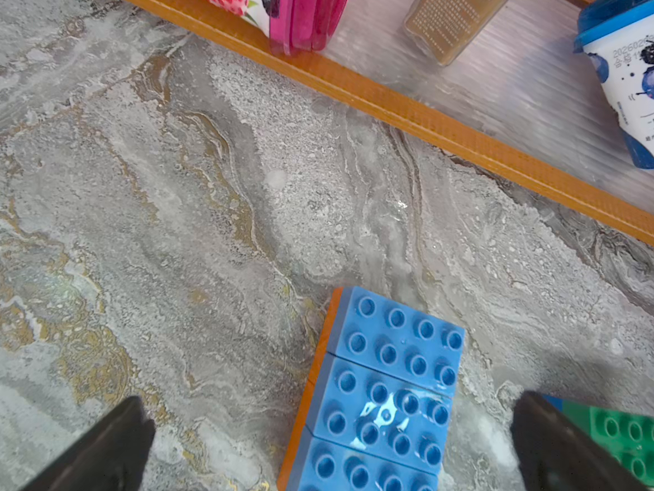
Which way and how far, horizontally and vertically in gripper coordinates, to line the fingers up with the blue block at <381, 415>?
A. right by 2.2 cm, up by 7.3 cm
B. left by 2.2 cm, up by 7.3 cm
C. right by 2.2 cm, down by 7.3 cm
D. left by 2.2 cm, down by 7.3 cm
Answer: C. right by 2.2 cm, down by 7.3 cm
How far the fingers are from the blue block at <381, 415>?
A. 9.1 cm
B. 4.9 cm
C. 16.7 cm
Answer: A. 9.1 cm
